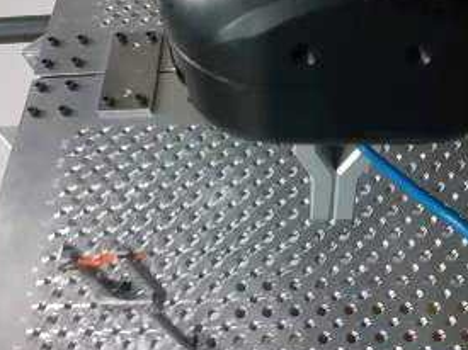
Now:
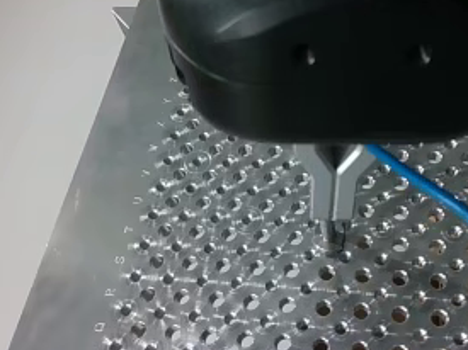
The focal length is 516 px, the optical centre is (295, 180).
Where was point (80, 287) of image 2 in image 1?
out of view
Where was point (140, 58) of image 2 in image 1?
[20, 183]
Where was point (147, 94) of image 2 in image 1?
[27, 218]
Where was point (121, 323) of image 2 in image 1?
out of view
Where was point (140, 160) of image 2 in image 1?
[23, 283]
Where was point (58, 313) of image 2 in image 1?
out of view
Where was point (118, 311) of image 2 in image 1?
out of view
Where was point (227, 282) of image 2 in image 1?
out of view
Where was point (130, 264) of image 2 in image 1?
out of view
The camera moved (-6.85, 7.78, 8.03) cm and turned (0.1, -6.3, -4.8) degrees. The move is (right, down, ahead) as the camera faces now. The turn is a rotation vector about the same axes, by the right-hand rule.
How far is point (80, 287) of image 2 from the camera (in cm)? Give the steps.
Same point in image 1: out of view, so can't triangulate
Depth by eye ~ 30.1 cm
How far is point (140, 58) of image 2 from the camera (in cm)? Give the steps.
Same point in image 1: (20, 183)
Lens distortion: small
Corrected for the turn = (20, 183) rotated by (-0.1, 6.3, 4.8) degrees = (90, 164)
Shift in y = 164 - 58 = 106 px
Pixels from centre = 164 - 180 = -16 px
Depth = (focal length * move down - pixels from centre * move ahead) / shift = (516 * 7.78 - (-16) * 8.03) / 106 = (4014.48 - (-128.48)) / 106 = 4142.96 / 106 = 39.1 cm
